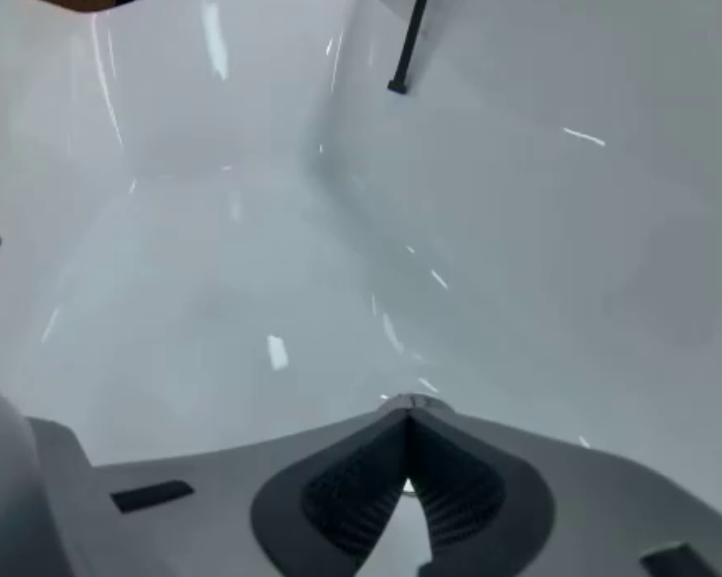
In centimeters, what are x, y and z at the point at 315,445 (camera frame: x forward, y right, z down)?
(7.3, -1.6, 5.1)

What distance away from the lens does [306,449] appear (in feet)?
0.230

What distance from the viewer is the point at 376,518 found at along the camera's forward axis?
7.8 centimetres

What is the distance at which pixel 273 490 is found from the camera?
1.99 inches

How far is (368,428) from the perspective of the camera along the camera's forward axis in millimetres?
86

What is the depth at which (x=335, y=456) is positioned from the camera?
6.7 centimetres

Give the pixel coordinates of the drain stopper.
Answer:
(409,400)

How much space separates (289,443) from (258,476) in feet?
0.061

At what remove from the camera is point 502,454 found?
0.057m

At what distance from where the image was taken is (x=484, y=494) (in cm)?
5.3

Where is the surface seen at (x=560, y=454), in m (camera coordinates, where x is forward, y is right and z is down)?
(0.050, 0.056, 0.050)

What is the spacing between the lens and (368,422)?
0.298 ft
